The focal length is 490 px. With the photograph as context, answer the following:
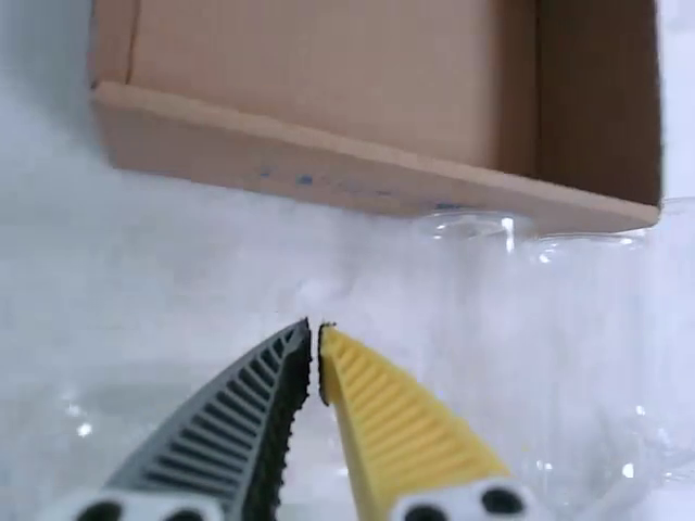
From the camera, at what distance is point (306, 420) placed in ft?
0.528

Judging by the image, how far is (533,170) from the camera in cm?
22.0

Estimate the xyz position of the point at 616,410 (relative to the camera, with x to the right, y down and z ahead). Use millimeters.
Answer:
(117, 65, 215)

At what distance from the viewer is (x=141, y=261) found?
0.151 metres

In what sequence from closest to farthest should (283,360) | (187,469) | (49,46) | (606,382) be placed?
1. (187,469)
2. (283,360)
3. (49,46)
4. (606,382)

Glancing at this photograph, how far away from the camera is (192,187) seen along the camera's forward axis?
0.161 m

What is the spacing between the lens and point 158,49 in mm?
170

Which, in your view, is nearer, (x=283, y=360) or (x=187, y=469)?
(x=187, y=469)

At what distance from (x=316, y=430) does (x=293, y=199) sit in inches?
3.11

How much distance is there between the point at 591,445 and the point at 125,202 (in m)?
0.203

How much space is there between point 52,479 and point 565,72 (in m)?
0.237

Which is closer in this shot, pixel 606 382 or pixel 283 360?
pixel 283 360

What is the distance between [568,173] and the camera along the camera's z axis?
204mm

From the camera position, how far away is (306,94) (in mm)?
189

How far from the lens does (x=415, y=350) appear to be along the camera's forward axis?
183mm

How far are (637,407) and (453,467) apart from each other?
176 mm

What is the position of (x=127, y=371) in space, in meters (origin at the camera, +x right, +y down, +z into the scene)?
(-0.065, 0.032, 0.144)

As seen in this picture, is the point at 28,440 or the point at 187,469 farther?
the point at 28,440

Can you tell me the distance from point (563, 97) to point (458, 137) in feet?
0.159

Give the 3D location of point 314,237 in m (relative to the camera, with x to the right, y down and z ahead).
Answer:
(-0.013, -0.009, 0.174)

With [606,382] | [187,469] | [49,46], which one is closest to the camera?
[187,469]

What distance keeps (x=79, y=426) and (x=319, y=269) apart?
8.5cm

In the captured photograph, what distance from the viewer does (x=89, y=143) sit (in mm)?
152
